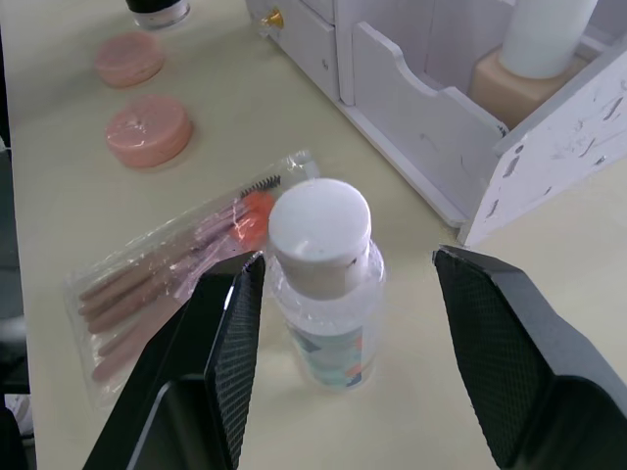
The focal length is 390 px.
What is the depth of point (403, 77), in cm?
17.9
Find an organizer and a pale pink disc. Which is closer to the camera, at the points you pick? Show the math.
Organizer: pixel (445, 162), depth ≈ 17.6 cm
Pale pink disc: pixel (149, 132), depth ≈ 24.8 cm
Depths: 17.6 < 24.8
Answer: organizer
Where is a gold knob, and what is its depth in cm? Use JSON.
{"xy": [275, 19], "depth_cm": 25.9}
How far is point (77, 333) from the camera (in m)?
0.183
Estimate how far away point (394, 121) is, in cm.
20.3
